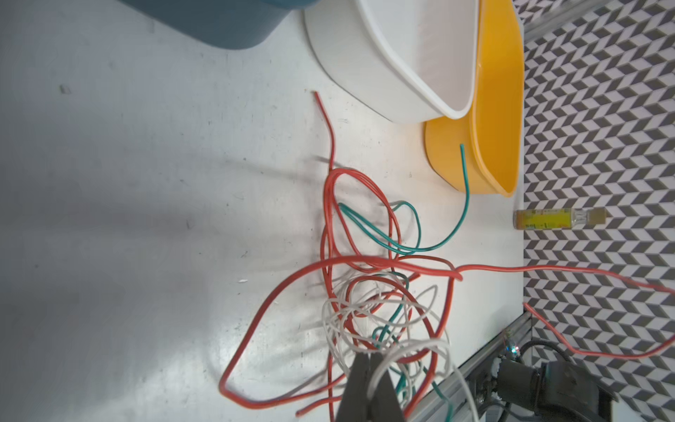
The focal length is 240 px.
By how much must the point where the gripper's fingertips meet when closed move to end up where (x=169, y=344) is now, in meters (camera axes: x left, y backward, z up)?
(0.097, -0.027, -0.006)

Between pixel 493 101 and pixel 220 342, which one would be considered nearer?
pixel 220 342

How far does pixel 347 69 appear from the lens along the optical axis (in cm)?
17.4

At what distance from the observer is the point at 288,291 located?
0.564 ft

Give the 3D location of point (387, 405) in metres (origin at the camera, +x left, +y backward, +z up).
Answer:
(-0.008, -0.064, -0.046)

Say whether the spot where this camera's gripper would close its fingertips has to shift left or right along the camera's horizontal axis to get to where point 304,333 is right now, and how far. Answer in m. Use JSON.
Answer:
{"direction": "left", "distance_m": 0.041}

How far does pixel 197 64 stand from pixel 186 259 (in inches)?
3.99

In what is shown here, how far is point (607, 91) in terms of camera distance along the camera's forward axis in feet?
1.816

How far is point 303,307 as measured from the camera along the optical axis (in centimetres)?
18.1

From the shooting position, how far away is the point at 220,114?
0.141 meters

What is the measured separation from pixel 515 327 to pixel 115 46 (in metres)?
0.716

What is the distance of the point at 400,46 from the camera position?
274 millimetres

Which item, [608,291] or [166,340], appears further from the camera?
[608,291]

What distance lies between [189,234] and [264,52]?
0.123 metres

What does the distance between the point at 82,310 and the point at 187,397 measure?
0.063 m

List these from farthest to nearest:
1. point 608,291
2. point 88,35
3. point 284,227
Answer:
1. point 608,291
2. point 284,227
3. point 88,35

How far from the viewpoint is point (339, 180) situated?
210 millimetres

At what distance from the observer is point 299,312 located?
0.585 ft

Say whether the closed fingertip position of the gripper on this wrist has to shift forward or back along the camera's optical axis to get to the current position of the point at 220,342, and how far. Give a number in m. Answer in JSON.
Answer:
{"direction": "forward", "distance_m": 0.044}

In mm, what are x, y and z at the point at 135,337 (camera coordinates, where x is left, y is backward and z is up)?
(106, -112, -50)

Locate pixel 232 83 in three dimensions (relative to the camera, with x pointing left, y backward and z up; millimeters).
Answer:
(78, -146, 82)

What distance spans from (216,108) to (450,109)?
181 millimetres

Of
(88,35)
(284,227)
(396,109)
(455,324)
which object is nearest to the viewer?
(88,35)

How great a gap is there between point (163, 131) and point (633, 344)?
0.849 m

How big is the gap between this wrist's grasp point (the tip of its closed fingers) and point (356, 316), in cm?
11.4

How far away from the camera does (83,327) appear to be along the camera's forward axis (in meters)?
0.100

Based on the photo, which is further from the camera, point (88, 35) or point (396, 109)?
point (396, 109)
